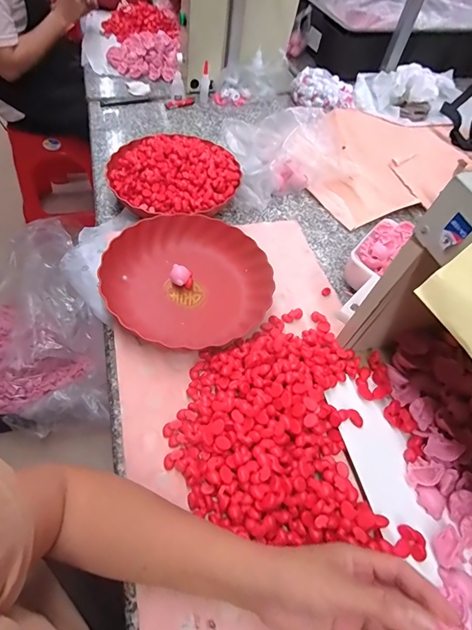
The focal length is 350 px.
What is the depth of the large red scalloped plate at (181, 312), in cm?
52.6
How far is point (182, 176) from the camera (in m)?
0.61
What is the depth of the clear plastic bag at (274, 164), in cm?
67.1
